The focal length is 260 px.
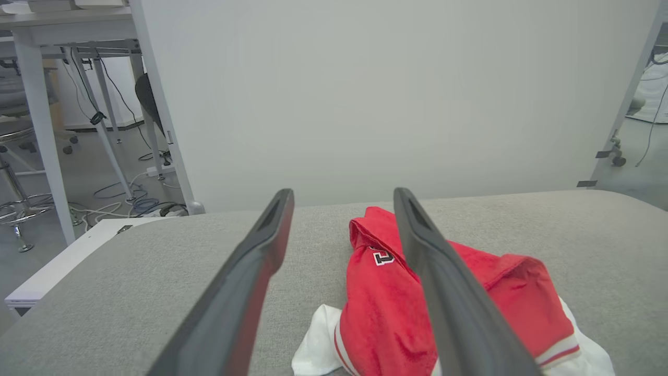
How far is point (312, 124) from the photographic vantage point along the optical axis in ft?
2.111

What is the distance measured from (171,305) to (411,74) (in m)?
0.617

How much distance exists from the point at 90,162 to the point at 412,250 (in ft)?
8.224

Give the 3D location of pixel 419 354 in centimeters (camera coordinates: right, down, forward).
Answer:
(6.4, 12.9, 18.2)

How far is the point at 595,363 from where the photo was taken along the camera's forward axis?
0.703 feet

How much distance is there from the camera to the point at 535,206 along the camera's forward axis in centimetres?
47.3

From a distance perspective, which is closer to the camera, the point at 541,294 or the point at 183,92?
the point at 541,294

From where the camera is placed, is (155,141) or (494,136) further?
(155,141)

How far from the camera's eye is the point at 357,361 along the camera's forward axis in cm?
19.4

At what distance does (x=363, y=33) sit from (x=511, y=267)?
0.517 m

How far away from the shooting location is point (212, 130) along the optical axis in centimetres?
65.3

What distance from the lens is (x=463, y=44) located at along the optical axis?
0.563 meters

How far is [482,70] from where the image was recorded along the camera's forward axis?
58.6cm

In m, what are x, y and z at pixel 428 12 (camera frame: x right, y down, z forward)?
(0.205, -0.357, 0.536)

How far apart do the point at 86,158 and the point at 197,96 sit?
2.032 m

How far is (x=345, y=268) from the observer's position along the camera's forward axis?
12.96 inches

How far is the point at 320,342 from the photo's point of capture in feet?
0.788

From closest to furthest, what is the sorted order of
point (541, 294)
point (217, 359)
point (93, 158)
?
point (217, 359), point (541, 294), point (93, 158)

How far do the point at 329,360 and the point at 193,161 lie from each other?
0.637 metres

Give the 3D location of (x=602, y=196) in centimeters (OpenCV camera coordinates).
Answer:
(56.9, 3.7, 50.9)

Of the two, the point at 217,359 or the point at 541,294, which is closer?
the point at 217,359

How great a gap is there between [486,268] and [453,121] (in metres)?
0.445

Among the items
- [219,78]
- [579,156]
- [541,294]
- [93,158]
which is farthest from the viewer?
[93,158]
